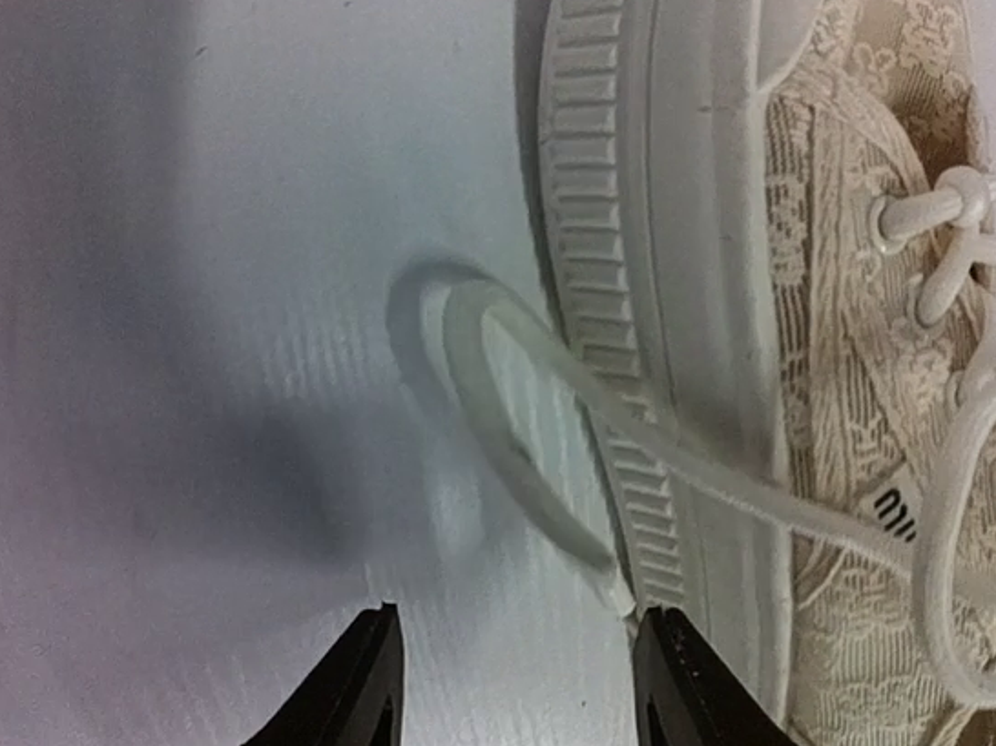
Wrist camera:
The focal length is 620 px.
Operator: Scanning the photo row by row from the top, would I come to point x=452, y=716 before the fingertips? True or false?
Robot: false
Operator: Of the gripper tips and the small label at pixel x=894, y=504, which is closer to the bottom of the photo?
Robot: the gripper tips
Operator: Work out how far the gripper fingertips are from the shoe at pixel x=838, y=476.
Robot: ~5.5 centimetres
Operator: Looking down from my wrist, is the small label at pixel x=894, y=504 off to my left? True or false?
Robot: false
